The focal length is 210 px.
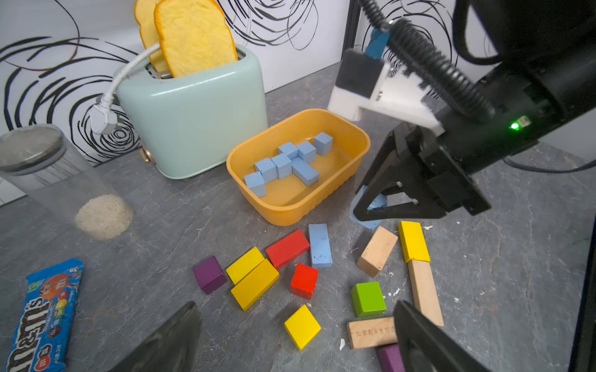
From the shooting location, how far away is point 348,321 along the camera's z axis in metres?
0.261

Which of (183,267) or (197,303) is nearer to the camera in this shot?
(197,303)

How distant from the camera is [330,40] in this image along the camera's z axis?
2.365 ft

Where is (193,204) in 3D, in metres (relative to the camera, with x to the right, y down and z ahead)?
(-0.181, 0.028, 0.367)

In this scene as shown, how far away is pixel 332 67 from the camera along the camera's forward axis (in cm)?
73.8

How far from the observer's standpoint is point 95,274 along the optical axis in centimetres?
29.1

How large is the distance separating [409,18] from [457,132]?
67.1 cm

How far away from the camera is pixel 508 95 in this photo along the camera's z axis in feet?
0.446

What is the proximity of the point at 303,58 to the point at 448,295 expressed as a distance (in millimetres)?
695

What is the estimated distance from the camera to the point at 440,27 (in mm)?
576

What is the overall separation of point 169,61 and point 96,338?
0.345 meters

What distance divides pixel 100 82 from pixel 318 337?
56.3 centimetres

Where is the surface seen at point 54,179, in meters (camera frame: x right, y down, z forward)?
(-0.278, -0.008, 0.238)

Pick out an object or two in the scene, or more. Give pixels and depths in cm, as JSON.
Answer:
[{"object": "yellow tub", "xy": [290, 212], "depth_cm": 29.4}]

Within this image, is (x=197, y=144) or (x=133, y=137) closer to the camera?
(x=197, y=144)

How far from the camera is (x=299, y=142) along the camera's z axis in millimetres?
466

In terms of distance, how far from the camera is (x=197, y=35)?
303mm

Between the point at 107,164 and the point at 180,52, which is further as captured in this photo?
the point at 107,164
